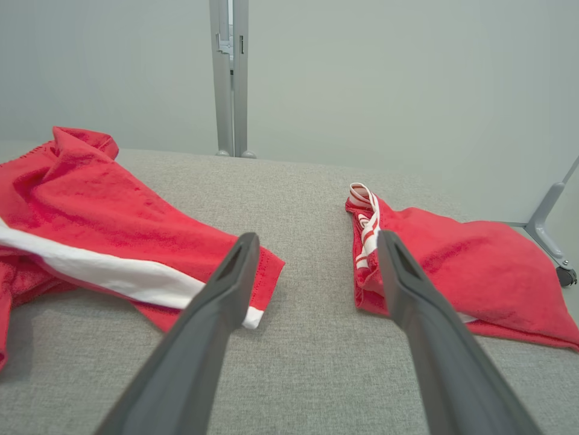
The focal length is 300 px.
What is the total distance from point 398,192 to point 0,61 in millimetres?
881

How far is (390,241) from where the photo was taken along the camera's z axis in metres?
0.095

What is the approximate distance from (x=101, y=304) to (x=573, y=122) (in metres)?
1.066

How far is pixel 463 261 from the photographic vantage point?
0.241m

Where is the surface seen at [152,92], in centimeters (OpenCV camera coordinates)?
(-31.4, -28.7, 69.0)

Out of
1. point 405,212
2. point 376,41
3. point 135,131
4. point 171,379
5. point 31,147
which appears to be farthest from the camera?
point 135,131

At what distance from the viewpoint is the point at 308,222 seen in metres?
0.324

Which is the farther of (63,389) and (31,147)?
(31,147)

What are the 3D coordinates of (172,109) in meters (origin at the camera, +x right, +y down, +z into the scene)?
(-0.277, -0.255, 0.714)

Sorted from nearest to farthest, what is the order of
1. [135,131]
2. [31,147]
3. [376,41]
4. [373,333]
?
[373,333] < [31,147] < [376,41] < [135,131]

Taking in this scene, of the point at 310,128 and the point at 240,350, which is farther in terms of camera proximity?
the point at 310,128

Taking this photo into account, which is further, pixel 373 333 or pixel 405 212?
pixel 405 212

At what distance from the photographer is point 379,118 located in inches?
28.60

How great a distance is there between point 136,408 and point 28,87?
2.978ft

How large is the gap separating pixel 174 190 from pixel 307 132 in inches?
18.74

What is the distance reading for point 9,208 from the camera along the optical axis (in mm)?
208

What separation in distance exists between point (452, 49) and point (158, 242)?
2.406 ft

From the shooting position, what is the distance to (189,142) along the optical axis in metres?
0.760

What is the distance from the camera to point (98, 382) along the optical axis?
0.181 m

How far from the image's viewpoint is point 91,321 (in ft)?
0.686

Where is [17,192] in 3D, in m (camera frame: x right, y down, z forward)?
(-0.192, -0.018, 0.213)

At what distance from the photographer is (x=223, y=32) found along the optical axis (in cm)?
62.3

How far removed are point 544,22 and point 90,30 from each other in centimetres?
97.5
